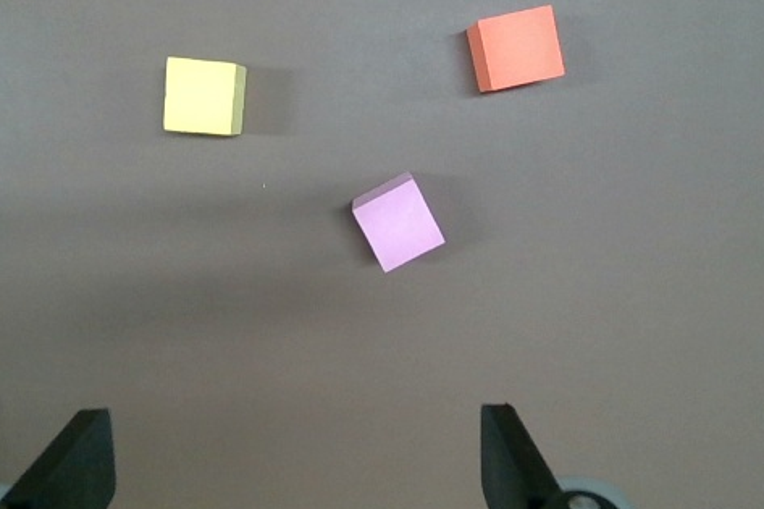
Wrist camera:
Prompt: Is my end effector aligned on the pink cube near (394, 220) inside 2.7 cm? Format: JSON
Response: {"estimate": false}

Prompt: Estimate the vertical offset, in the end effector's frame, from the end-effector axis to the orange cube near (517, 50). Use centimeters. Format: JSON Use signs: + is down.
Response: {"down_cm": -12.7}

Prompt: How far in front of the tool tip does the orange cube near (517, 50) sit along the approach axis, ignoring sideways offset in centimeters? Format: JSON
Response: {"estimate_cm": 36.6}

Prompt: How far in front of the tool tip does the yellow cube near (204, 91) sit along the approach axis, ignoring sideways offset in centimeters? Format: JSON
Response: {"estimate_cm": 38.1}

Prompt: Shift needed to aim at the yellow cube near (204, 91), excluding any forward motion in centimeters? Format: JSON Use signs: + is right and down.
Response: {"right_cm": -10.0, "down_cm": -9.5}

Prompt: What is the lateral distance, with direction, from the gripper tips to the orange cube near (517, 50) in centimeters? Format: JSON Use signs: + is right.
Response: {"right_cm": 16.1}

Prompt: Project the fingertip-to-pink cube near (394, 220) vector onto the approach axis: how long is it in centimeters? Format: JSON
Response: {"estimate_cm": 37.4}

